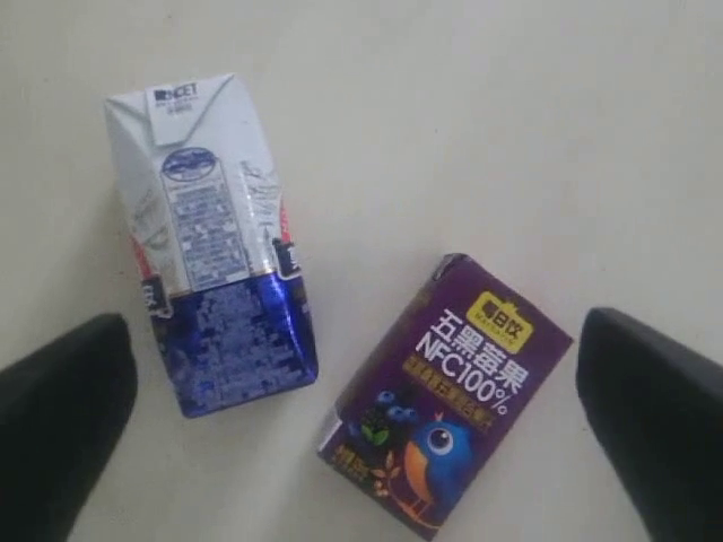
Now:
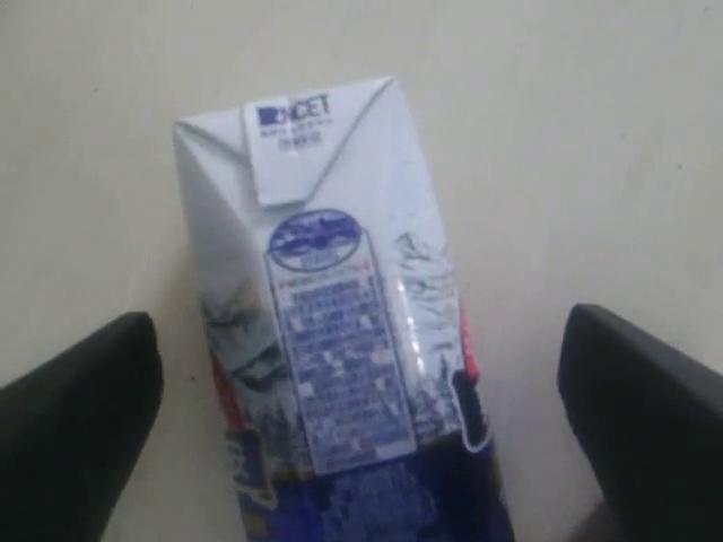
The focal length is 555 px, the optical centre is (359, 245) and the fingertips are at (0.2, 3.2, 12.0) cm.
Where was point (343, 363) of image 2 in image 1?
[207, 231]
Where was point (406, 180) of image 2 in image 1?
[243, 131]
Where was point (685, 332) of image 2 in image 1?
[436, 231]
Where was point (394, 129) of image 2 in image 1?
[236, 103]
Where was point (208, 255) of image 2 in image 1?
[127, 176]
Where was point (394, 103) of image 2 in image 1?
[236, 88]
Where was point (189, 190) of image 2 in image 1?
[114, 137]
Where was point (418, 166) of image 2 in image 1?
[253, 124]
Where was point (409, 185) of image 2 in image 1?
[245, 135]
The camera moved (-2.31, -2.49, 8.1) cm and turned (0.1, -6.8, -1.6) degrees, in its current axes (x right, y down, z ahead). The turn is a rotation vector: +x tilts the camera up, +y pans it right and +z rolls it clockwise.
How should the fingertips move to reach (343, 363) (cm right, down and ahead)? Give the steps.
Same point in image 1: (207, 231)
Lens distortion: small
Corrected for the turn = (207, 231) rotated by (-0.1, 6.8, 1.6) degrees = (276, 229)
Disparity in y = 229 - 363 = -134 px
Pixels from centre = 229 - 245 = -16 px
Depth = (focal length × move down - pixels from centre × move ahead) / disparity = (555 × (-2.49) - (-16) × 8.1) / (-134) = (-1381.95 - (-129.6)) / (-134) = -1252.35 / (-134) = 9.3 cm
Right of the camera = (x - centre x) × depth / focal length = (343 - 359) × 9.3 / 555 = -0.3 cm
Down from the camera = (y - centre y) × depth / focal length = (363 - 245) × 9.3 / 555 = 2.0 cm
Offset = (right, down, depth) - fingertips = (-0.3, 2.0, 9.3) - (0.2, 3.2, 12.0) = (-0.5, -1.2, -2.7) cm
If I closed now, would that point be between the fingertips? no
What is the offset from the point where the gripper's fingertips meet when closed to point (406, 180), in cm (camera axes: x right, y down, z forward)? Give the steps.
Same point in image 1: (243, 131)
Lens distortion: small
Corrected for the turn = (243, 131) rotated by (-0.1, 6.8, 1.6) degrees = (314, 132)
Disparity in x = 314 - 406 = -92 px
Pixels from centre = 314 - 359 = -45 px
Depth = (focal length × move right - pixels from centre × move ahead) / disparity = (555 × (-2.31) - (-45) × 8.1) / (-92) = (-1282.05 - (-364.5)) / (-92) = -917.55 / (-92) = 10.0 cm
Right of the camera = (x - centre x) × depth / focal length = (406 - 359) × 10.0 / 555 = 0.8 cm
Down from the camera = (y - centre y) × depth / focal length = (180 - 245) × 10.0 / 555 = -1.2 cm
Offset = (right, down, depth) - fingertips = (0.8, -1.2, 10.0) - (0.2, 3.2, 12.0) = (0.6, -4.4, -2.0) cm
If I closed now, would that point be between the fingertips? no
